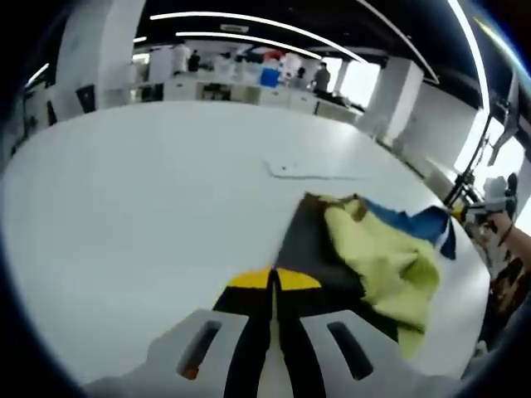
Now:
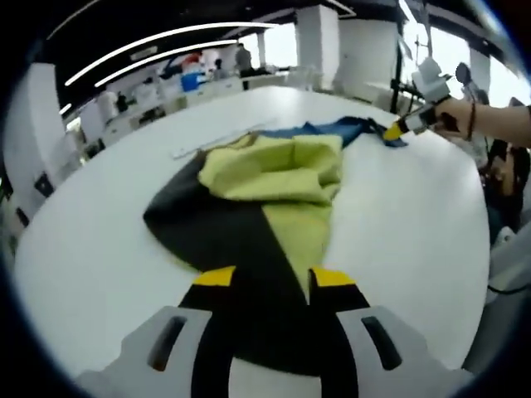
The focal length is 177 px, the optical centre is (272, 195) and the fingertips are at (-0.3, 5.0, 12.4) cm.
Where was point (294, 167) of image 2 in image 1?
[407, 278]
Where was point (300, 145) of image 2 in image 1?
[422, 260]
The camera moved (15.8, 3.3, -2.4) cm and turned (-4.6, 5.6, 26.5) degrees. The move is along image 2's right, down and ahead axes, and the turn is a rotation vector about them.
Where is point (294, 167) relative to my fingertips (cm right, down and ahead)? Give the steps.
Match in image 1: (407, 278)
Lens distortion: too large to triangulate
Depth by eye ≈ 23.5 cm
Right of the camera = (x - centre x) · depth / focal length = (294 - 272) · 23.5 / 177 = 2.9 cm
Down from the camera = (y - centre y) · depth / focal length = (167 - 195) · 23.5 / 177 = -3.7 cm
From the fingertips = (right, down, depth) - fingertips = (2.9, -3.7, 23.5) - (-0.3, 5.0, 12.4) = (3.2, -8.7, 11.1) cm
Between the fingers? no
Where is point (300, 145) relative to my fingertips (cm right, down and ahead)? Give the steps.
Match in image 1: (422, 260)
Lens distortion: too large to triangulate
Depth by eye ≈ 22.9 cm
Right of the camera ≈ 3.8 cm
Down from the camera ≈ -6.8 cm
From the fingertips = (right, down, depth) - fingertips = (3.8, -6.8, 22.9) - (-0.3, 5.0, 12.4) = (4.1, -11.8, 10.5) cm
Between the fingers? no
